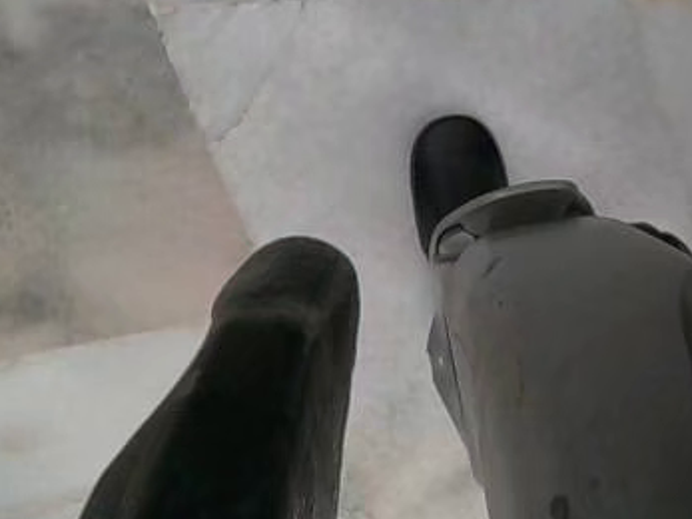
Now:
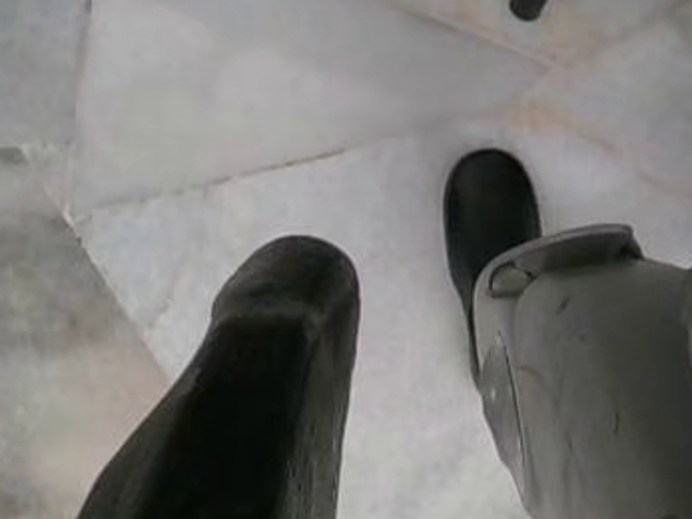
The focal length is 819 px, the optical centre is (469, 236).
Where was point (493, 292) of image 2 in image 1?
moved
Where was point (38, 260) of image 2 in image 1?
[112, 48]
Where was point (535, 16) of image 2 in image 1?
out of view
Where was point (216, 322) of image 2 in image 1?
on the gripper
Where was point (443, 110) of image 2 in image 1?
out of view
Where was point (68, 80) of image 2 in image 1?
out of view
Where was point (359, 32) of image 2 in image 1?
out of view
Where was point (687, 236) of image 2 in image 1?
out of view
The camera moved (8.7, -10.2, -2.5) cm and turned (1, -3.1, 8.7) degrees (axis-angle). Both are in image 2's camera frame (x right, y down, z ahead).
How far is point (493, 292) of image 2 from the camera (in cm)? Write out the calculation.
In image 1: it moved, so can't triangulate
Depth by eye ≈ 35.4 cm
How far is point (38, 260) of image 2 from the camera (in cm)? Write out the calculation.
In image 1: (112, 48)
Lens distortion: small
Corrected for the turn = (112, 48) rotated by (-1, 3.1, -8.7) degrees = (142, 118)
Disparity in y = 118 - 260 = -142 px
Pixels from centre = 118 - 236 = -118 px
Depth = (focal length * move down - pixels from centre * move ahead) / disparity = (819 * (-10.2) - (-118) * (-2.5)) / (-142) = (-8353.8 - 295) / (-142) = -8648.8 / (-142) = 60.9 cm
